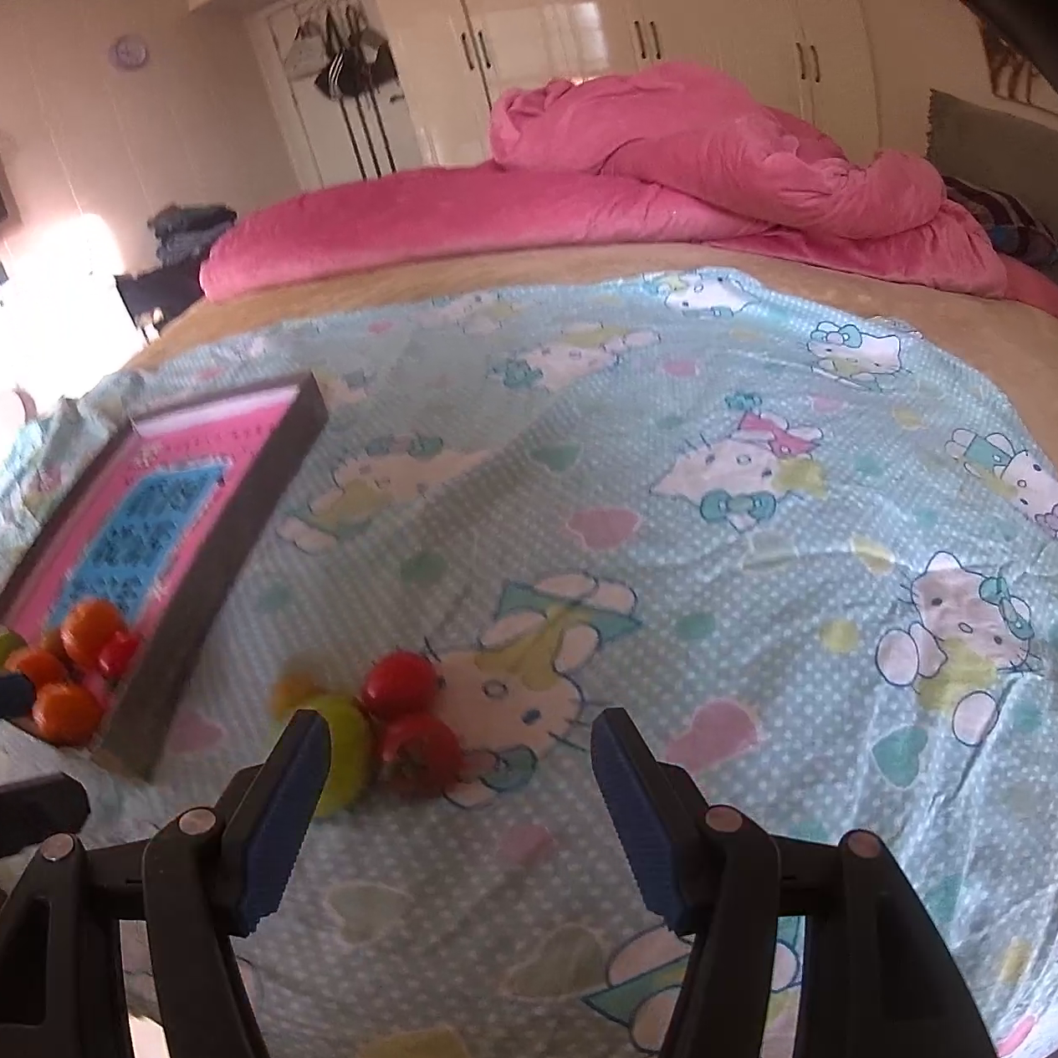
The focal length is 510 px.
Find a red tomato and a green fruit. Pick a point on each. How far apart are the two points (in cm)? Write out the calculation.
Red tomato: at (402, 681), depth ≈ 19.3 cm
Green fruit: at (351, 738), depth ≈ 17.6 cm
Difference across the image ≈ 2.5 cm
Depth difference = 19.3 - 17.6 = 1.7 cm
Distance = √(difference across the image² + depth difference²) = √(2.5² + 1.7²) = 3.0 cm
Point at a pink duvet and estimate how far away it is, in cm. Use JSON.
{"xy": [584, 190], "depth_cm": 54.9}
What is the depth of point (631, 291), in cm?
41.7
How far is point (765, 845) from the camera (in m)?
0.065
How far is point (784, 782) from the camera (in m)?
0.143
